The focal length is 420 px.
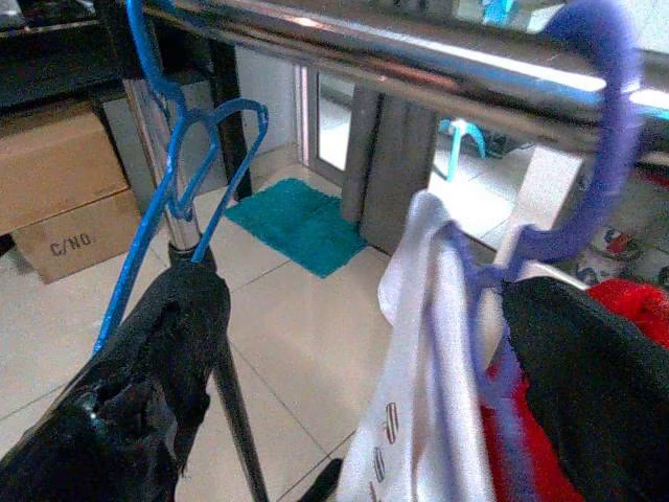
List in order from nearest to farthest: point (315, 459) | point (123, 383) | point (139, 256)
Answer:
1. point (123, 383)
2. point (139, 256)
3. point (315, 459)

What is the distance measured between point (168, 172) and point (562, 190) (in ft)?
1.722

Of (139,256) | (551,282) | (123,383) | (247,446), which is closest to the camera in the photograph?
(123,383)

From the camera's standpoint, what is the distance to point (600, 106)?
108 millimetres

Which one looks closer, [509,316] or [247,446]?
[509,316]

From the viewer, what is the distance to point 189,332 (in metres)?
0.078

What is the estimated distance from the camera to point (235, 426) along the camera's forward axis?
0.464 meters

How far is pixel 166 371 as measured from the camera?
0.230 feet

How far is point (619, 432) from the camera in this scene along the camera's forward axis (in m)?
0.064

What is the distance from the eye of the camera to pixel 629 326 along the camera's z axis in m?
0.072

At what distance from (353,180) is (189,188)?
95.8 centimetres

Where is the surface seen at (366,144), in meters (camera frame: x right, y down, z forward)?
(0.086, -0.270, 1.108)

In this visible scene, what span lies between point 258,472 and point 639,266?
0.593 m

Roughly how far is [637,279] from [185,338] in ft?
2.257

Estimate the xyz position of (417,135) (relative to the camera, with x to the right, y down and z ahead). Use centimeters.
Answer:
(19.8, -26.4, 99.3)

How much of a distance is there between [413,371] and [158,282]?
0.141m

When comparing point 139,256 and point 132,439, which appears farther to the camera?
point 139,256

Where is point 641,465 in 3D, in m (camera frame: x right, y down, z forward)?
(0.044, 0.032, 0.061)

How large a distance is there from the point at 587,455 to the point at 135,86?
23.5 centimetres

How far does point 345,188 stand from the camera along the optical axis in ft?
4.052

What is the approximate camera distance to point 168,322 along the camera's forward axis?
7.5cm

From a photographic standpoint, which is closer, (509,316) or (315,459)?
(509,316)

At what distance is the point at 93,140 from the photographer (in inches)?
43.10
